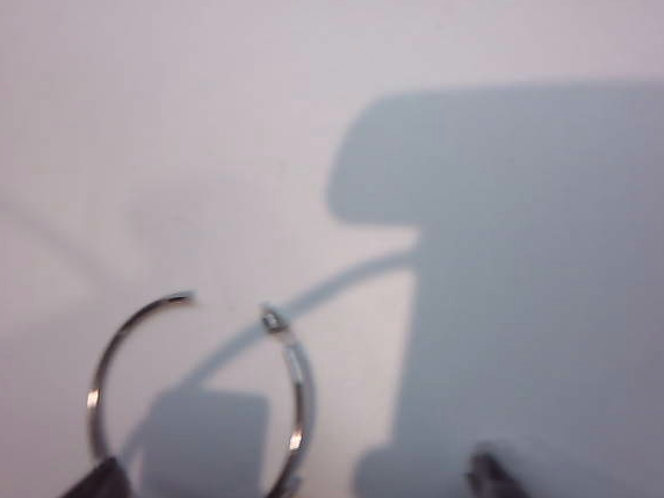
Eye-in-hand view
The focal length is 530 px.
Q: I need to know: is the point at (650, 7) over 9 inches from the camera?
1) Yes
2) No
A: 2
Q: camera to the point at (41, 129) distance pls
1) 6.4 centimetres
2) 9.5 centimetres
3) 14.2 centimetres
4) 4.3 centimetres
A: 3
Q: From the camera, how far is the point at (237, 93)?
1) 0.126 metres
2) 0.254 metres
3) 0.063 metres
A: 1
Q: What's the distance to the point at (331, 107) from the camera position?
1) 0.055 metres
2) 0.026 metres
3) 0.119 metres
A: 3
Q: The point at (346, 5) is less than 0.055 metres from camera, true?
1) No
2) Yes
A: 1
